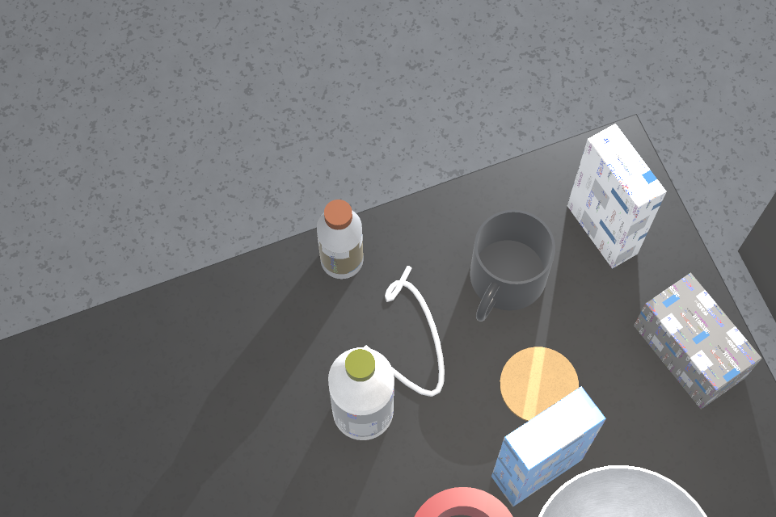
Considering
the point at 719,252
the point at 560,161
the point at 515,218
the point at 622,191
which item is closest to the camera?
the point at 622,191

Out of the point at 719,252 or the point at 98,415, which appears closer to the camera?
the point at 98,415

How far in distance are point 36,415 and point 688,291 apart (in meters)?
0.728

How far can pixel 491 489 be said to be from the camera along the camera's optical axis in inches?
56.40

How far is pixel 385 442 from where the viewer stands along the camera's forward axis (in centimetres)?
145.2

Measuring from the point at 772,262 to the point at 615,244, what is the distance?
0.870m

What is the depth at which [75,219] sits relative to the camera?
7.874 ft

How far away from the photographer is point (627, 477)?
1384 millimetres

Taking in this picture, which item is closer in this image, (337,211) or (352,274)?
(337,211)

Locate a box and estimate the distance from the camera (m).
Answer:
(546, 446), 1.274 m

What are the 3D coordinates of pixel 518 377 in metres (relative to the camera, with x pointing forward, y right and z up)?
(1.476, 0.146, -0.133)

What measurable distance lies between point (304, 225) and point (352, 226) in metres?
0.975

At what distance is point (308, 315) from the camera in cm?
150.8

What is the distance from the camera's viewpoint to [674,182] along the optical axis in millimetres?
2429

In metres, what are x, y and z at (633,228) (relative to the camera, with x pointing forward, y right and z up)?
(1.427, 0.265, 0.033)

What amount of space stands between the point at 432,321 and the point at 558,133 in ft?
3.443

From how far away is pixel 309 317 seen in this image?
4.944 ft

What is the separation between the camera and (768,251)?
225.3 centimetres
